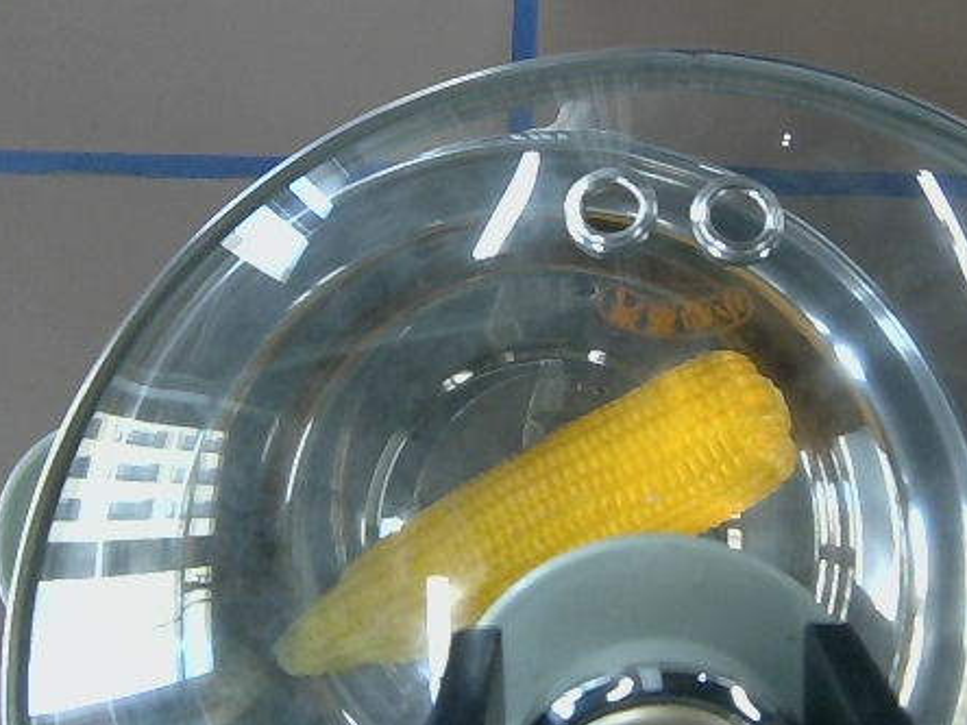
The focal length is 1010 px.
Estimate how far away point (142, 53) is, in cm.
41.3
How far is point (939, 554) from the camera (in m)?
0.263
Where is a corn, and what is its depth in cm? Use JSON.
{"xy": [684, 451], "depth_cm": 30.0}
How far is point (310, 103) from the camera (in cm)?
41.2
